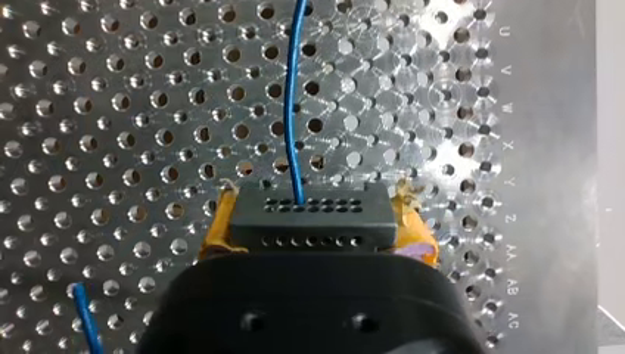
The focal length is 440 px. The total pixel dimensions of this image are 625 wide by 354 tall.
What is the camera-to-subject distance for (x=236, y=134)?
237 millimetres

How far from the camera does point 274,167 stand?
0.24 metres

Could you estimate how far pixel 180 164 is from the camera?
0.780 feet

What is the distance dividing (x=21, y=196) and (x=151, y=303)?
90 millimetres

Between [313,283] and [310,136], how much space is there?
0.16m

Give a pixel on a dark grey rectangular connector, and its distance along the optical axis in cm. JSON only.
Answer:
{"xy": [310, 221], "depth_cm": 11.0}

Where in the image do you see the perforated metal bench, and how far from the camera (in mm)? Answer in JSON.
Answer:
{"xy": [111, 111], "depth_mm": 233}

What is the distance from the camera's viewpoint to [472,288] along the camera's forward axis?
25.2cm

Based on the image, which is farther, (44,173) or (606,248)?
(606,248)

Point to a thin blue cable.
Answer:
[291, 111]

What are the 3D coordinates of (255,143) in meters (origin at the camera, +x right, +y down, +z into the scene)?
(-0.030, -0.021, 0.237)

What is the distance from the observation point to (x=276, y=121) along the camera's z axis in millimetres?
236

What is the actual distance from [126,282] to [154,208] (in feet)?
0.15

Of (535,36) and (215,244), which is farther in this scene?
(535,36)

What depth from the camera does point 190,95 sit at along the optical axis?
234mm

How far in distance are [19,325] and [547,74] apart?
32.1cm

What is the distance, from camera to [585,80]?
0.781 feet

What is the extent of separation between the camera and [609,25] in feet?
0.78

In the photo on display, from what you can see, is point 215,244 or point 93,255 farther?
point 93,255

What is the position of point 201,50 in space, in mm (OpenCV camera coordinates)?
(-57, -68, 231)
